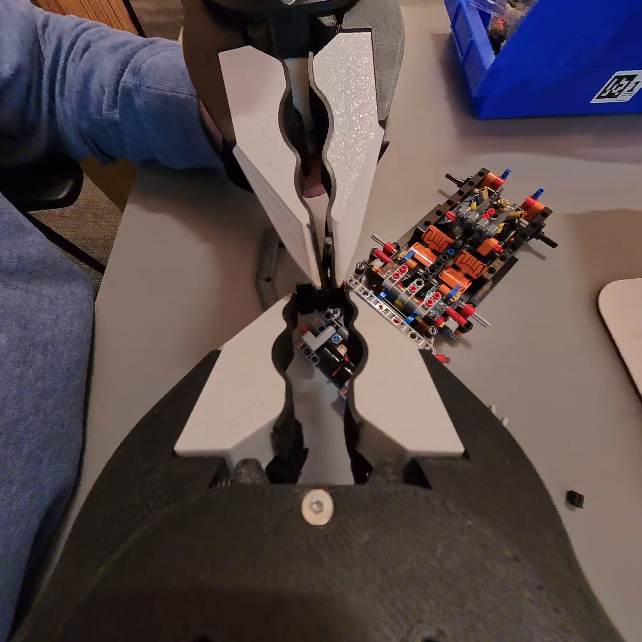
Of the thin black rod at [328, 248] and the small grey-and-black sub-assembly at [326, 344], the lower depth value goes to the thin black rod.
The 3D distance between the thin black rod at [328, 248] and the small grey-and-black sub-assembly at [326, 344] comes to 119 millimetres.
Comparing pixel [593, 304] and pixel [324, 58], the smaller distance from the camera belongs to pixel [324, 58].
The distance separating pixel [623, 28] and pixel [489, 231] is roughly 240 millimetres.
